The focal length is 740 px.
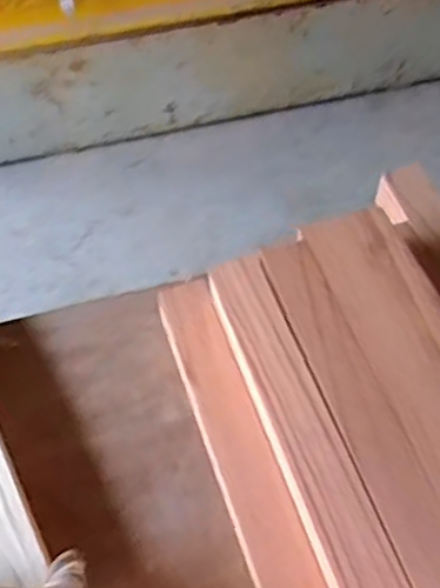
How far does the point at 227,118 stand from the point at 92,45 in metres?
0.366

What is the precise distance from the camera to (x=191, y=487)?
653 millimetres

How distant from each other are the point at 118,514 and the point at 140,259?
1211 mm

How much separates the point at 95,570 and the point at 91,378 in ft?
0.617

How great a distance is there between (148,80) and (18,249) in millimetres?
501

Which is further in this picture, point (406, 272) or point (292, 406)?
point (406, 272)

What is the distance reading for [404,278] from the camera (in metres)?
0.661

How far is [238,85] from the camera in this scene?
180.3 centimetres

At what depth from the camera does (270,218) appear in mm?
1844

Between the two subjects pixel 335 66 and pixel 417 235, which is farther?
pixel 335 66

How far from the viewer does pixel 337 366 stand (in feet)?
2.011

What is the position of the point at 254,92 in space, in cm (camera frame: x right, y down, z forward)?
(8.6, -49.1, 182.6)

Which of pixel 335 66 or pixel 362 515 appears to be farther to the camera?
pixel 335 66

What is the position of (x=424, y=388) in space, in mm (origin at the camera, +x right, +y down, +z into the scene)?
(165, 77, 594)

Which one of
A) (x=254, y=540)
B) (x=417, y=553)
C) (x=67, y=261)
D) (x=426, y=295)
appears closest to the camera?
(x=417, y=553)

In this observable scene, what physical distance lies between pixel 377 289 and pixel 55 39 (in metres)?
1.262

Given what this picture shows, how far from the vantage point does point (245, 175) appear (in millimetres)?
1831

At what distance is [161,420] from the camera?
69.4 cm

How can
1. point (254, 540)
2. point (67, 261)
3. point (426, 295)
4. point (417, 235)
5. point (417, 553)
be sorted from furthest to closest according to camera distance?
point (67, 261) > point (417, 235) > point (426, 295) > point (254, 540) > point (417, 553)

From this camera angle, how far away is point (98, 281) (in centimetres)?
169.0

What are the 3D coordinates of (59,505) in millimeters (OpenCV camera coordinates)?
(-140, 185, 646)

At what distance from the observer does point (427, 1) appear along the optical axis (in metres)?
1.670

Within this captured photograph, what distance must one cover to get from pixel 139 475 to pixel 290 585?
0.173 m
